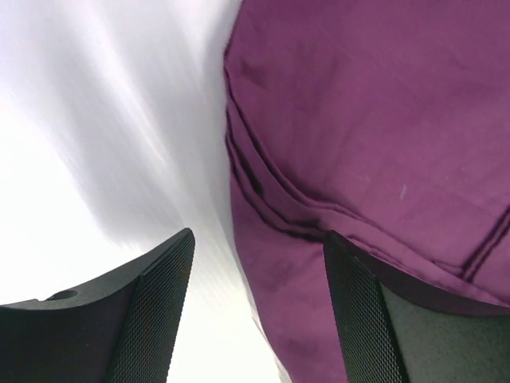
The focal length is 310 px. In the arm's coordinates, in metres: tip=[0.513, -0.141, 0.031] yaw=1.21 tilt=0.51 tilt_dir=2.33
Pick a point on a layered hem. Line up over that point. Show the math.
Layered hem: pixel (263, 187)
Going straight down, the gripper lands at: (252, 223)
Offset right in the image: about 0.007 m
Offset up in the image: about 0.020 m
Image right, in the arm's axes = (cos(yaw), sin(yaw)) = (cos(1.21), sin(1.21)) = (0.353, 0.936)
Image up, in the arm's axes = (-sin(yaw), cos(yaw)) = (-0.936, 0.353)
Move = offset right * image right + offset up * image up = 0.007 * (0.353, 0.936) + 0.020 * (-0.936, 0.353) = (-0.016, 0.014) m
Target = tip + move = (0.513, -0.141) + (-0.016, 0.014) = (0.497, -0.127) m
Distance to move = sqrt((-0.016)^2 + 0.014^2) = 0.021 m
Lined up before the move (within 0.02 m)? 0.021 >= 0.02, so no
